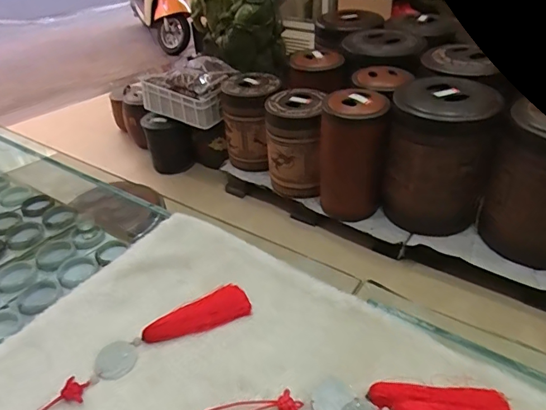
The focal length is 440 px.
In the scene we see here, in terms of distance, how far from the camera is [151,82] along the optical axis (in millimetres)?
2379

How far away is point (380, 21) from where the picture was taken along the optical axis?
7.989ft

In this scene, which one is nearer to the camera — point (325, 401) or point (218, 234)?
point (325, 401)

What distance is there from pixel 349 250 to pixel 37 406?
160.2cm

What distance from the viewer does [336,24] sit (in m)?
2.459

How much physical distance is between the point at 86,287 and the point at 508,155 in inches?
58.52

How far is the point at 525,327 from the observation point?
160.2 centimetres

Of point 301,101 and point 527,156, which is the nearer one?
point 527,156

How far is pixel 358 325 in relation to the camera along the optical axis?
21.82 inches

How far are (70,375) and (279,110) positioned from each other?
1497 mm

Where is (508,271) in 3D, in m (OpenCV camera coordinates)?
(0.871, 0.244, 1.634)

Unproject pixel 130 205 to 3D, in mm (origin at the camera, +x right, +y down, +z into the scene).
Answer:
(-305, 2, 948)

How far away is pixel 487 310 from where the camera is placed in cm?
165.7

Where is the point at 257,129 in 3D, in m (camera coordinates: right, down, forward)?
(-0.074, -0.350, 2.062)

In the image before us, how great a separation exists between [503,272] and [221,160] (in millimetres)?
1510

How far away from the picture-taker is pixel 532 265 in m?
1.604

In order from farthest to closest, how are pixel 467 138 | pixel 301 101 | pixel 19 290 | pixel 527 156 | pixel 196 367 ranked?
pixel 301 101 → pixel 467 138 → pixel 527 156 → pixel 19 290 → pixel 196 367

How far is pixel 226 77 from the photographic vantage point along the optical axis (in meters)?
2.206

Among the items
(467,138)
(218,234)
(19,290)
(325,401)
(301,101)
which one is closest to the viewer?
(325,401)

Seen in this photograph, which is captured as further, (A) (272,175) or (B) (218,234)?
(A) (272,175)

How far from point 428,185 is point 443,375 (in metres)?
1.260

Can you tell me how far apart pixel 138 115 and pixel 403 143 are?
1.602 metres

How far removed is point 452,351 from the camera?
1.711 feet
